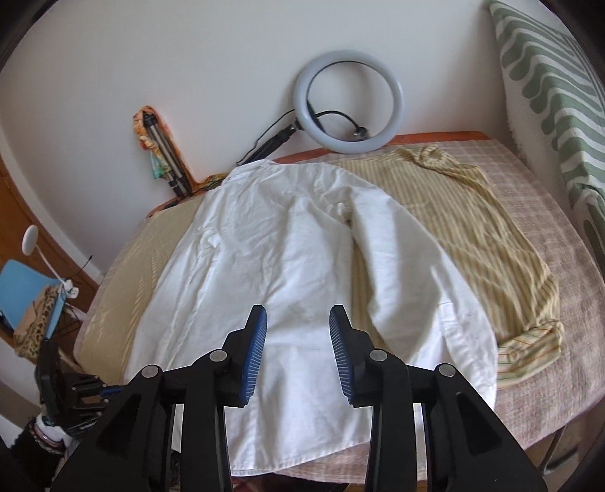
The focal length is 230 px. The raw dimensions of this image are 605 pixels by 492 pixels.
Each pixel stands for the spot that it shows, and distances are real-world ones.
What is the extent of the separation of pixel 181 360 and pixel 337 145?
1.629ft

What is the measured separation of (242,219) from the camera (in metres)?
0.43

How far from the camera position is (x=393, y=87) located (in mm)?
358

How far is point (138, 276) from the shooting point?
45.4 centimetres

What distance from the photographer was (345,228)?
0.30 meters

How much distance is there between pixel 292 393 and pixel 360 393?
0.481ft

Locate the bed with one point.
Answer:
(574, 287)

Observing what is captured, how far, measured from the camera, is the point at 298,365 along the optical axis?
200 mm

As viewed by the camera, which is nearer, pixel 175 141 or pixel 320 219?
pixel 320 219

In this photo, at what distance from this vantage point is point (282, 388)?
188 mm

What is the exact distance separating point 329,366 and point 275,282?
126mm

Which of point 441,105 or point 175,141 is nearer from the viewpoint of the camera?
point 441,105

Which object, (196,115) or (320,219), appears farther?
(196,115)

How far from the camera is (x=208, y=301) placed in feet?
1.02

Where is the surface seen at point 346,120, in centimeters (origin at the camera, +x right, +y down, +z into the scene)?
(11.2, -30.8, 47.5)

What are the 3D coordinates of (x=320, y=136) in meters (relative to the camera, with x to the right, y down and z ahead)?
(0.048, -0.259, 0.473)

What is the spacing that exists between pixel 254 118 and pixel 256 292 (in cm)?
45.4

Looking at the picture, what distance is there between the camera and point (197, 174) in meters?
0.66
